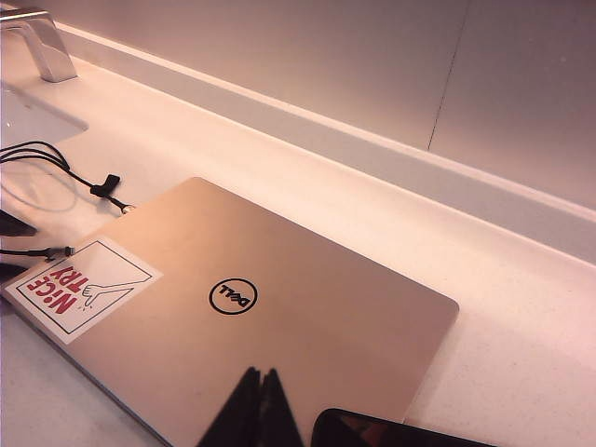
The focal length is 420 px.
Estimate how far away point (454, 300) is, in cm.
39.9
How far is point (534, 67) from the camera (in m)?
0.405
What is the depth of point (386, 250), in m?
0.450
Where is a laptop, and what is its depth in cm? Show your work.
Location: (201, 288)
Opposite edges: (72, 255), (402, 418)
Apparent span = √((402 - 72)² + (418 - 255)²) = 368 px
Physical span ≈ 30.9 cm
Distance = focal length · physical span / apparent span = 420 · 30.9 / 368 = 35.3 cm
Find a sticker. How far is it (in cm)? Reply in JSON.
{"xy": [71, 292], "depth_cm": 35.0}
